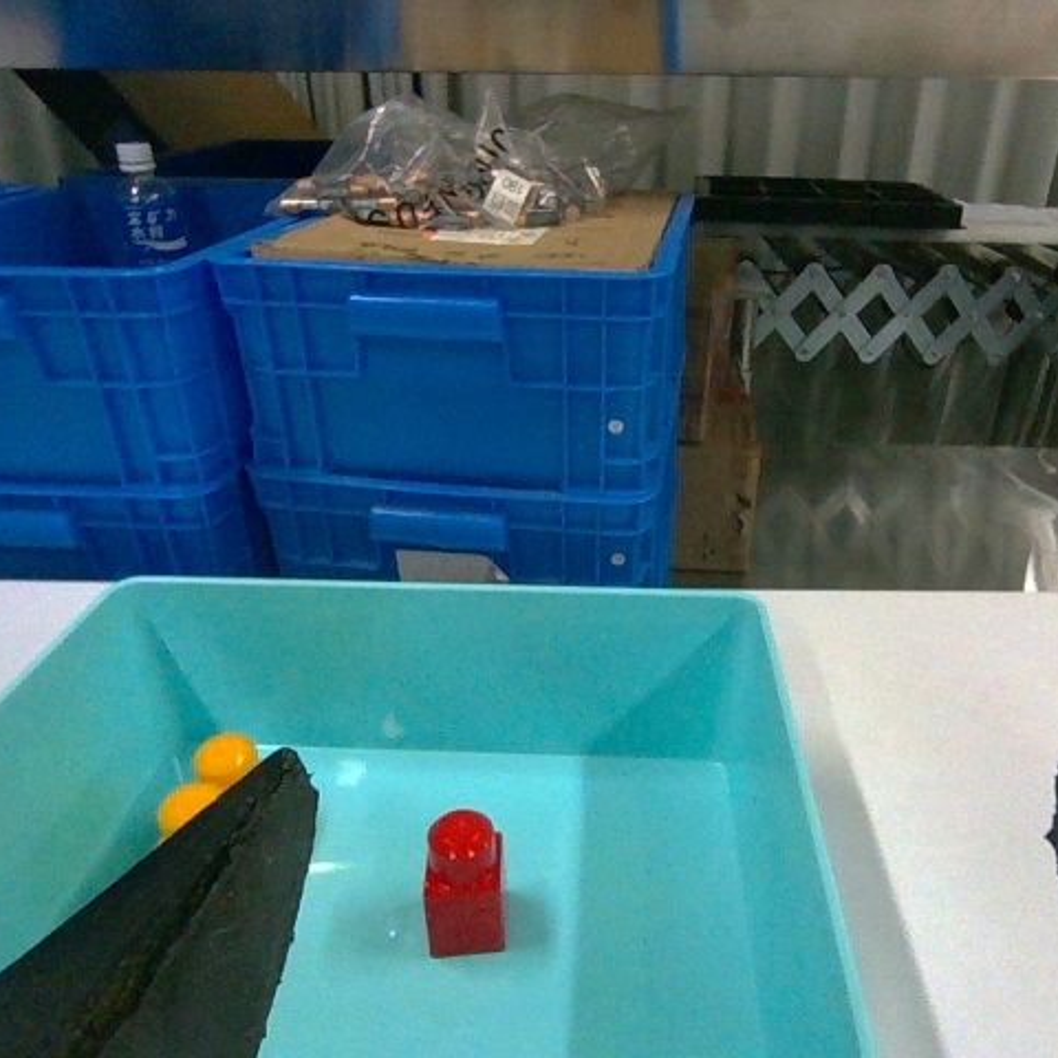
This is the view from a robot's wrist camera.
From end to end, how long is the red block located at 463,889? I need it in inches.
about 2.4 in

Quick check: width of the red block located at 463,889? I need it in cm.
about 3.0 cm

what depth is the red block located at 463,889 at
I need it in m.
about 0.346 m

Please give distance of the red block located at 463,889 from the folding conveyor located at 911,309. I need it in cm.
about 137.7 cm

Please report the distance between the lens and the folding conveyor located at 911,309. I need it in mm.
about 1473 mm

